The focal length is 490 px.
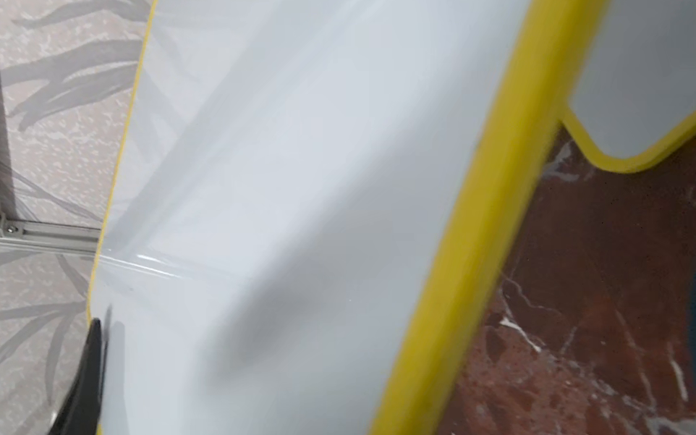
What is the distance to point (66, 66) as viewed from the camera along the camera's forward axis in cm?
47.4

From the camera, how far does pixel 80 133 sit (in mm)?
557

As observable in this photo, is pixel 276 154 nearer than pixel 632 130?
Yes

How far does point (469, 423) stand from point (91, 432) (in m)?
0.214

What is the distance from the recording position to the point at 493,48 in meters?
0.070

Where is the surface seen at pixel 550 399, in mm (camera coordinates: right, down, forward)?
(93, 82, 270)

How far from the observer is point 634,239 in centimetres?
24.8

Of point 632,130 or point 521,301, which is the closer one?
point 632,130

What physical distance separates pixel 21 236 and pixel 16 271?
5.3 cm

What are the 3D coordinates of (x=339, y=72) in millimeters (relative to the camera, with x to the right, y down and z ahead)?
(-3, -26, 97)

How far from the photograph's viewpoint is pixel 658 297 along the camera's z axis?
237mm

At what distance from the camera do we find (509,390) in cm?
29.1

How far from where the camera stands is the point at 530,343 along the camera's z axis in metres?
0.284

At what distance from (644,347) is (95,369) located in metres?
0.238

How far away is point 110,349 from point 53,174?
512mm

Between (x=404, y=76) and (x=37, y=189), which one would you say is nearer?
(x=404, y=76)

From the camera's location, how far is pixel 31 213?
0.668 metres

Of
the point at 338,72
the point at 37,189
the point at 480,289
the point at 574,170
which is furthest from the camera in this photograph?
the point at 37,189

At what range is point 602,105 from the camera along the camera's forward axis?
0.264 m

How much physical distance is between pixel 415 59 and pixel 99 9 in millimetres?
462

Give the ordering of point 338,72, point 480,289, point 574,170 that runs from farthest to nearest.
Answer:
point 574,170 → point 338,72 → point 480,289

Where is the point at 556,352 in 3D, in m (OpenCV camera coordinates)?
(0.095, 0.061, 0.271)

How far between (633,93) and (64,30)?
45.9 cm
